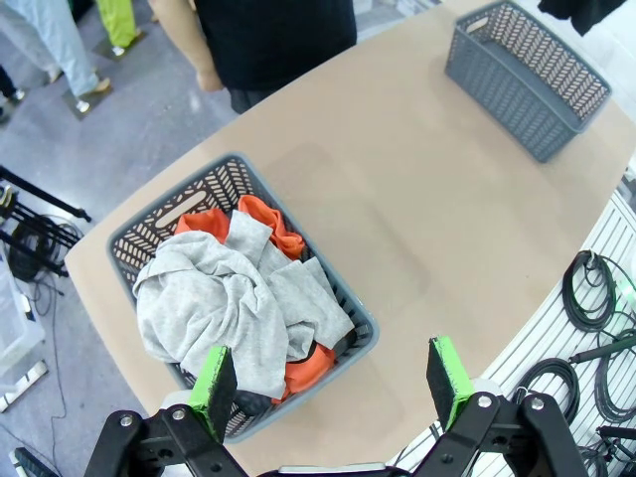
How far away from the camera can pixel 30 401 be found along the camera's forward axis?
124.1 centimetres

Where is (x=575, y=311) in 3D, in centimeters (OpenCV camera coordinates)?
(55.5, 15.6, 62.3)

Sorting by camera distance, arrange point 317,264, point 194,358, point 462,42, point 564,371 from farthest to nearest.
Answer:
point 564,371 > point 462,42 > point 317,264 > point 194,358

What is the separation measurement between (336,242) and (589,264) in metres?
0.60

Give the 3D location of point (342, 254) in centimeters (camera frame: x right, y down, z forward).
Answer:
(3.7, 2.4, 54.0)

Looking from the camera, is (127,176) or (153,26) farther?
(153,26)

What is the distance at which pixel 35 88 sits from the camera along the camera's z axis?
1.87m

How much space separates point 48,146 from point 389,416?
226.0cm

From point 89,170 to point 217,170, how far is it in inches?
62.75

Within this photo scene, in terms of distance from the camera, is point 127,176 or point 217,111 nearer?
point 127,176

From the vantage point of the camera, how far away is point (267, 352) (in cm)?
36.1

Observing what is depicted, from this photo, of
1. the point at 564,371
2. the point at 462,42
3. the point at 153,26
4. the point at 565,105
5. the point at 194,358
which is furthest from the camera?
the point at 153,26

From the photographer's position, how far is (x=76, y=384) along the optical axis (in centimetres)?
128.2

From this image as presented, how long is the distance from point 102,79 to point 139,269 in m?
1.97

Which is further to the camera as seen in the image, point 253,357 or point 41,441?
point 41,441

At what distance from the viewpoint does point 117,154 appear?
163.8 cm

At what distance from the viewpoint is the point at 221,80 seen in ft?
2.64

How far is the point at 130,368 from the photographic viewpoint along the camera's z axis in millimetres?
488

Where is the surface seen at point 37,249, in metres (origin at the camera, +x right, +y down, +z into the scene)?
(-1.440, 0.056, 1.457)

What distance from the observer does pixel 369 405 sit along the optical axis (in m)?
0.47

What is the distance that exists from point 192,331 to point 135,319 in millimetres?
235

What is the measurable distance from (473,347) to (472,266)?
0.12 meters

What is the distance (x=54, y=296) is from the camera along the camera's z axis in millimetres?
1406
